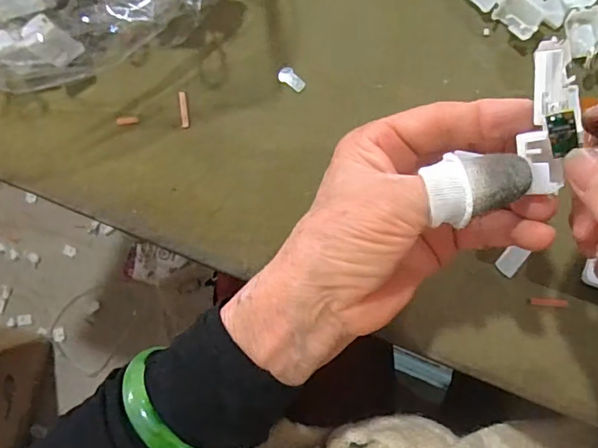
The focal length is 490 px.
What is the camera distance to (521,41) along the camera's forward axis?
284mm

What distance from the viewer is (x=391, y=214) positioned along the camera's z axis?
0.190m

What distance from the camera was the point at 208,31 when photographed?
30.4 centimetres

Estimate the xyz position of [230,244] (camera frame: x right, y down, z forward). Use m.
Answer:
(-0.038, 0.012, 0.285)

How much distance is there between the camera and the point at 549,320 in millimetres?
265

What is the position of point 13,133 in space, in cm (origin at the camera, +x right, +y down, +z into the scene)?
(-16.5, -5.2, 30.7)

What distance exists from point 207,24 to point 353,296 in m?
0.194

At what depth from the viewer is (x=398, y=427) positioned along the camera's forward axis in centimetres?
30.1

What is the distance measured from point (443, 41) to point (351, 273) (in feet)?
0.566

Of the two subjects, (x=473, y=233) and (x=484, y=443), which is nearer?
(x=473, y=233)

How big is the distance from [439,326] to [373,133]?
0.396 ft

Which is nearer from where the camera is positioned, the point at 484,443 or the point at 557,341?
the point at 557,341

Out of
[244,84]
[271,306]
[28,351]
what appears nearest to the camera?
[271,306]

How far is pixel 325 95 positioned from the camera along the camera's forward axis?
0.964 feet

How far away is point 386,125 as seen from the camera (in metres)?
0.218

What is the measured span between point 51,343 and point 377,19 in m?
0.903

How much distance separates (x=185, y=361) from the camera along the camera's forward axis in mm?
229

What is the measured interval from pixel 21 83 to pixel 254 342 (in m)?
0.209

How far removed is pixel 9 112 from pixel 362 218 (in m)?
0.233

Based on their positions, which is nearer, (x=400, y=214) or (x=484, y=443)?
(x=400, y=214)

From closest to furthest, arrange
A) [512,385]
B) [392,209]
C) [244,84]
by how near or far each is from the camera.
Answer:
[392,209] < [512,385] < [244,84]

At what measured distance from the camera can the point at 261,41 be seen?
0.302 metres

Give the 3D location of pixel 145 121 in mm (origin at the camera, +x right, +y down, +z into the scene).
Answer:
(-89, -60, 301)
